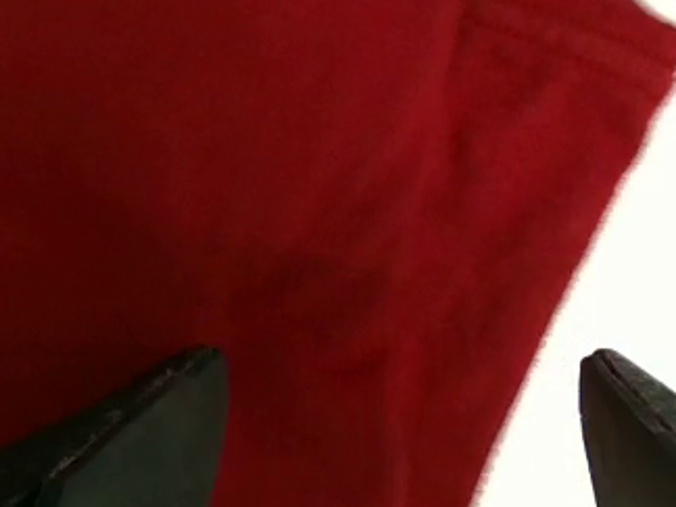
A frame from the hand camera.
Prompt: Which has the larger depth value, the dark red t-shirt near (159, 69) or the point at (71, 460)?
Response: dark red t-shirt near (159, 69)

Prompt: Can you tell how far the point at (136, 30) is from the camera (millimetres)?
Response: 137

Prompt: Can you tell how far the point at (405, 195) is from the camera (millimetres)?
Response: 160

